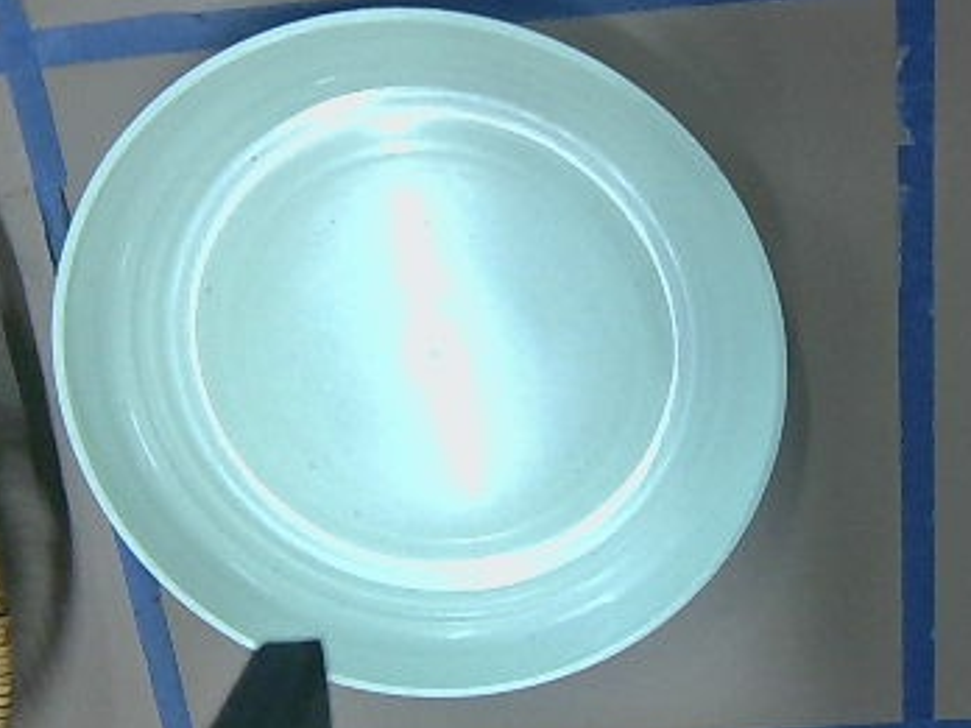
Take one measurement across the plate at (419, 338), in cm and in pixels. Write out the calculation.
Real size ≈ 19.5 cm
Edges: (79, 212), (762, 488)
Size in the image = √((762 - 79)² + (488 - 212)²) = 737 px
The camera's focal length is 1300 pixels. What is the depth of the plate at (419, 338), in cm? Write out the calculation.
Depth = focal length × real size / size in the image = 1300 × 19.5 / 737 = 34.4 cm
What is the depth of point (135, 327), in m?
0.357
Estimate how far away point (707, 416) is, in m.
0.363
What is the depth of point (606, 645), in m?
0.377
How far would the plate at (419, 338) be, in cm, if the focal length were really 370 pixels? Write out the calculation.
Depth = focal length × real size / size in the image = 370 × 19.5 / 737 = 9.8 cm
